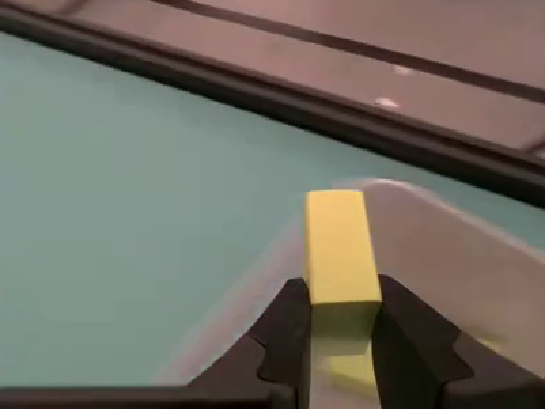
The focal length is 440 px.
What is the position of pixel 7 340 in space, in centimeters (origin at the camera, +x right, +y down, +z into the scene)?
(-13.2, 6.8, 22.1)

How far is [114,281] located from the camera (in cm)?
23.4

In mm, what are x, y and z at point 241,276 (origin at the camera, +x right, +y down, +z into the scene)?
(-16, 37, 228)

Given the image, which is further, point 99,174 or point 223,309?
point 99,174

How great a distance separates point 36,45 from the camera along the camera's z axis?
1.180 ft

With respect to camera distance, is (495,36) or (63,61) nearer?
(63,61)

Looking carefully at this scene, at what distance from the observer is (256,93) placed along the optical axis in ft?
0.939

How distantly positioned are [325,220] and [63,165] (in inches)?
9.17

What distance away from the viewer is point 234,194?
258mm

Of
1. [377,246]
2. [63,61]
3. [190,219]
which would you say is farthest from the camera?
[63,61]

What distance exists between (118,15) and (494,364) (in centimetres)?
211.5

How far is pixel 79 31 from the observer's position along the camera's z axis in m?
0.342

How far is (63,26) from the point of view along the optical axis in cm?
34.8

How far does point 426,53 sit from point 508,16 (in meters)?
0.397

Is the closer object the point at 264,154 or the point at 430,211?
the point at 430,211

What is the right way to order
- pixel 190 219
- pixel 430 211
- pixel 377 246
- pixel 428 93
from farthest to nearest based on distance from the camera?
pixel 428 93 → pixel 190 219 → pixel 377 246 → pixel 430 211

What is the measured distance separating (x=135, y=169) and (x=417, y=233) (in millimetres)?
183

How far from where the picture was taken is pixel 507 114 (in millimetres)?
1384

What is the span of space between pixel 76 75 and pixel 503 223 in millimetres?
306

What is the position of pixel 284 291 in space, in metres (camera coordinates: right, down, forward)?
(0.003, 0.019, 0.096)

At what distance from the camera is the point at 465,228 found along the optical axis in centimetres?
14.7

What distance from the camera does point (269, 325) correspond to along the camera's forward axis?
0.253 ft

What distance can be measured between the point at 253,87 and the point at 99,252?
0.138m
